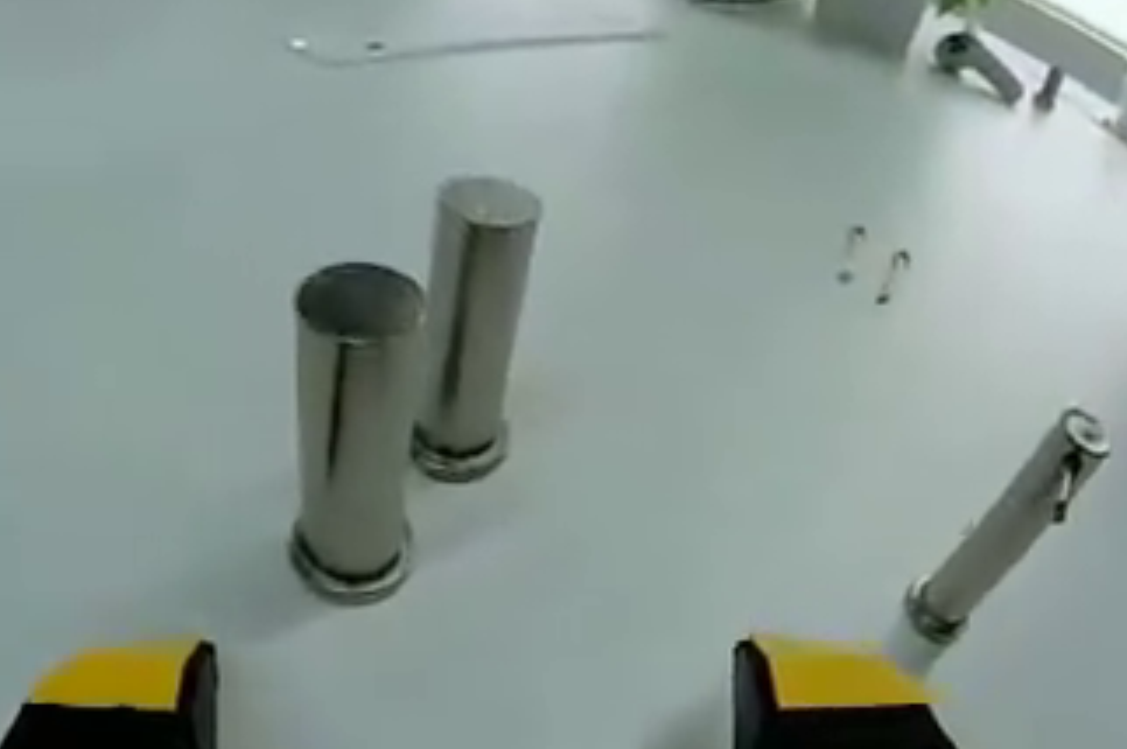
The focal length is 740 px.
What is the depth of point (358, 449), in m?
0.12
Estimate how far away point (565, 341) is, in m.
0.21
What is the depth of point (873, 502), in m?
0.17
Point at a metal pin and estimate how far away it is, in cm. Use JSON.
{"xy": [355, 309], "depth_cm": 10.6}
